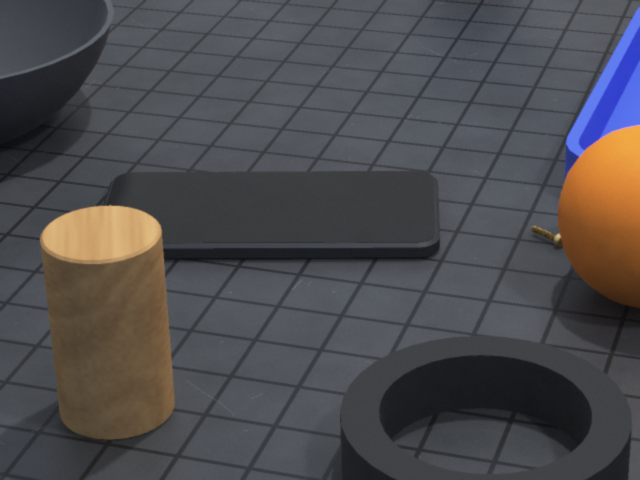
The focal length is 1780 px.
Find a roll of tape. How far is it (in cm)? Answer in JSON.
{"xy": [484, 385], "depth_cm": 67.7}
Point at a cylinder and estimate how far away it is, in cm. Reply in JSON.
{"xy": [108, 321], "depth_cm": 64.4}
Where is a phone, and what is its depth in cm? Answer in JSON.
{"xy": [287, 213], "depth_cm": 81.1}
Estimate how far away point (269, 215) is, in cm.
81.0
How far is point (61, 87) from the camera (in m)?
0.87
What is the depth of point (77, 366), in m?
0.66
